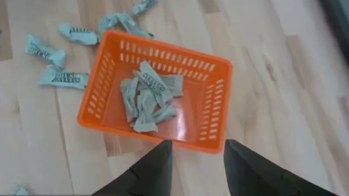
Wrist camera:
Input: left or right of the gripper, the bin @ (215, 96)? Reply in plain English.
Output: The lateral correction needed for the bin @ (215, 96) is to the right.
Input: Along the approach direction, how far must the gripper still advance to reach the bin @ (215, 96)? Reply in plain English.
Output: To be level with the bin @ (215, 96), the gripper must still advance 0.185 m.
